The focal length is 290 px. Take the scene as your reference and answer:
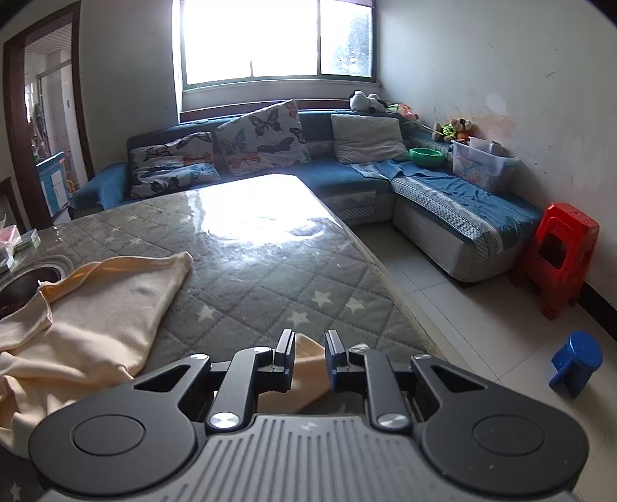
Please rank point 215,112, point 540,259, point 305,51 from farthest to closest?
point 305,51
point 215,112
point 540,259

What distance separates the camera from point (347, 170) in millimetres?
1794

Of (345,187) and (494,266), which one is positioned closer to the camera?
(494,266)

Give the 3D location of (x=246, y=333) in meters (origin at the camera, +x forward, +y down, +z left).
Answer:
(0.271, 0.063, 0.061)

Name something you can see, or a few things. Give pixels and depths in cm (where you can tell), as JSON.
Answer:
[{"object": "grey star-patterned table", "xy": [270, 278], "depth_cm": 34.1}, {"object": "blue sofa", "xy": [347, 182], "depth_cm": 162.3}, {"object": "cloth", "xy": [308, 370], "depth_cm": 18.5}, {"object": "low blue stool", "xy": [576, 360]}]

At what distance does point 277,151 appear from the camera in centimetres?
188.2

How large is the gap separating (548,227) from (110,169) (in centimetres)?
263.1

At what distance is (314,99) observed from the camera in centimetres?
229.8

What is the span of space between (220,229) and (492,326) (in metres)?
1.252

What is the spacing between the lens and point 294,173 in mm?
1740

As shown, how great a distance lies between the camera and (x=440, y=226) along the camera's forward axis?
136.0 centimetres

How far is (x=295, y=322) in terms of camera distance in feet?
0.927

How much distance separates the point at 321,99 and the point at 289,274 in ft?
8.210

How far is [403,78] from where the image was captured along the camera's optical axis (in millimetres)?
2263

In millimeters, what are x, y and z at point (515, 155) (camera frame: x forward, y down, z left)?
(1429, -749, -1367)

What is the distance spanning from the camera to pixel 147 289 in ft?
1.019

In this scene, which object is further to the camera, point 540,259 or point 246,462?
point 540,259

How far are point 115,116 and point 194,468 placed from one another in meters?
2.412
